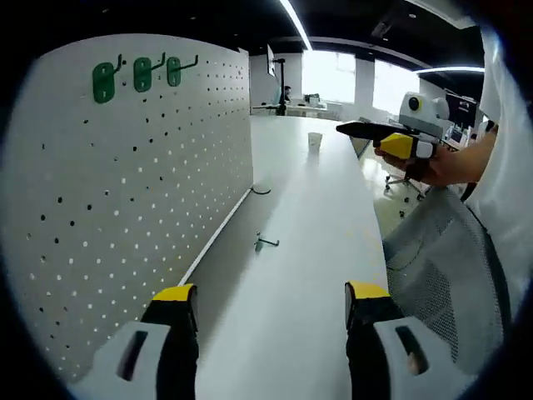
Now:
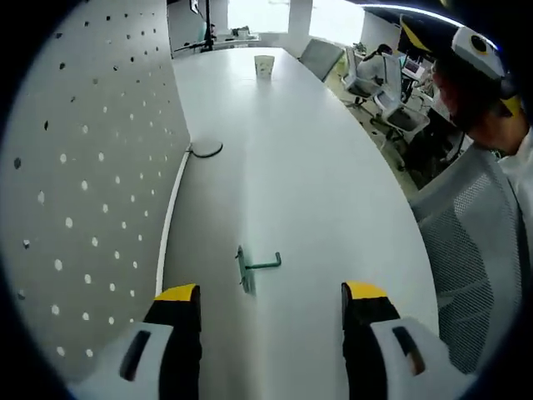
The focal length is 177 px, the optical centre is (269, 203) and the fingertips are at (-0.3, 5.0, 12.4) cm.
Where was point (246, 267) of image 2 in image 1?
[259, 240]
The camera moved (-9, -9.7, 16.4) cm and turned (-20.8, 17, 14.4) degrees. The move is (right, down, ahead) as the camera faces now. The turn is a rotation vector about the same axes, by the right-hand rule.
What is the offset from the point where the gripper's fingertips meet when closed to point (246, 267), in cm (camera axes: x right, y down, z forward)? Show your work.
Match in image 1: (259, 240)
Lens distortion: small
Without the rotation = (259, 240) rotated by (20.8, -17, -14.4) degrees = (206, 184)
Disparity in y = 184 - 267 = -83 px
Pixels from centre = 184 - 203 = -19 px
Depth = (focal length · move down - pixels from centre · move ahead) / disparity = (177 · (-9.7) - (-19) · 16.4) / (-83) = (-1716.9 - (-311.6)) / (-83) = -1405.3 / (-83) = 16.9 cm
Right of the camera ≈ -2.3 cm
Down from the camera ≈ 6.6 cm
Offset = (right, down, depth) - fingertips = (-2.3, 6.6, 16.9) - (-0.3, 5.0, 12.4) = (-2.0, 1.6, 4.5) cm
Between the fingers? no
